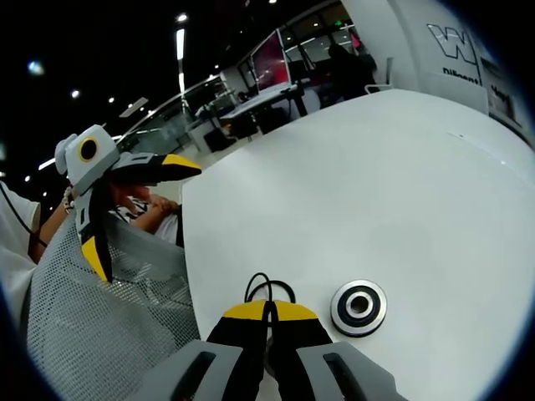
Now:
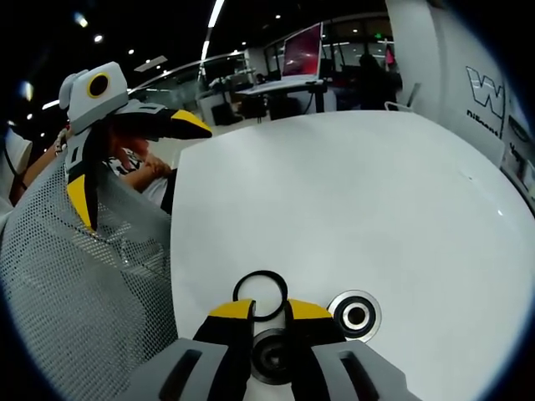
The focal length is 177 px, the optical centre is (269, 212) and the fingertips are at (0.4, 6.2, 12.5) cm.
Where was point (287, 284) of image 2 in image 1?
[292, 288]
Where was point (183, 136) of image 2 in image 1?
[177, 178]
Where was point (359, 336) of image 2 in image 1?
[364, 325]
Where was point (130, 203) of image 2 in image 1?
[145, 245]
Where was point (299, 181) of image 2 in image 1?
[293, 189]
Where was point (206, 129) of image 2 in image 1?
[196, 167]
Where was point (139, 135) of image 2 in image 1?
[138, 184]
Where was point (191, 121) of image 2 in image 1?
[180, 163]
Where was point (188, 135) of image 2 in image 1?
[181, 176]
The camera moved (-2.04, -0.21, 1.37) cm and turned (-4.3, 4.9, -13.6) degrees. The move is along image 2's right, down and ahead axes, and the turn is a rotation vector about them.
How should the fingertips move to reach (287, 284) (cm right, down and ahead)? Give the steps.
Match in image 1: (292, 288)
Lens distortion: small
With the camera's turn undone = (292, 288) rotated by (4.3, -4.9, 13.6) degrees = (260, 274)
Disparity in x = 260 - 287 = -27 px
Pixels from centre = 260 - 269 = -9 px
Depth = (focal length * move right - pixels from centre * move ahead) / disparity = (177 * (-2.04) - (-9) * 1.37) / (-27) = (-361.08 - (-12.33)) / (-27) = -348.75 / (-27) = 12.9 cm
Right of the camera ~ 1.3 cm
Down from the camera ~ 5.6 cm
From the fingertips = (right, down, depth) - fingertips = (1.3, 5.6, 12.9) - (0.4, 6.2, 12.5) = (0.9, -0.6, 0.4) cm
Between the fingers? yes
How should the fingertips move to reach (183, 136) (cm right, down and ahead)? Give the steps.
Match in image 1: (177, 178)
Lens distortion: too large to triangulate
Depth ~ 15.5 cm
Right of the camera ~ -8.9 cm
Down from the camera ~ -7.9 cm
From the fingertips = (right, down, depth) - fingertips = (-8.9, -7.9, 15.5) - (0.4, 6.2, 12.5) = (-9.3, -14.1, 3.0) cm
Between the fingers? no
